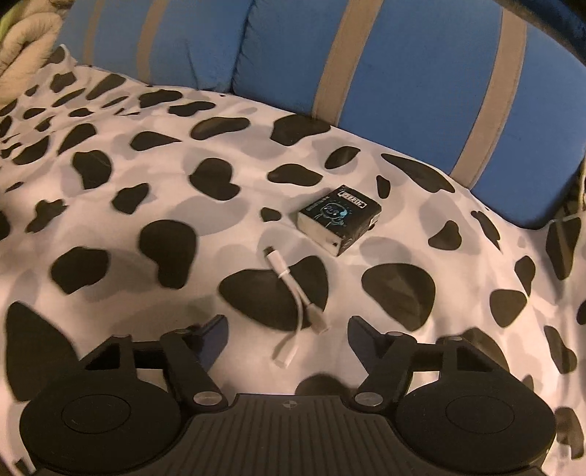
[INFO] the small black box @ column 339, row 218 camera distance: 0.24 meters
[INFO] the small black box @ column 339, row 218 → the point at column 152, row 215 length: 0.18 meters
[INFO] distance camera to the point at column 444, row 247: 0.25 meters
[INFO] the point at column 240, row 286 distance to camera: 0.21 meters
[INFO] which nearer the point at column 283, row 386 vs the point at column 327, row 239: the point at column 283, row 386
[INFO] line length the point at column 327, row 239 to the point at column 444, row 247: 0.12 meters
